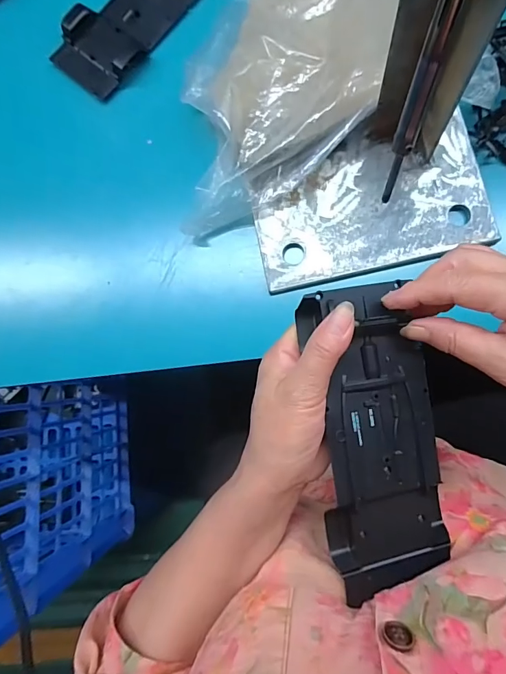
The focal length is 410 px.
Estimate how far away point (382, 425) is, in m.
0.243
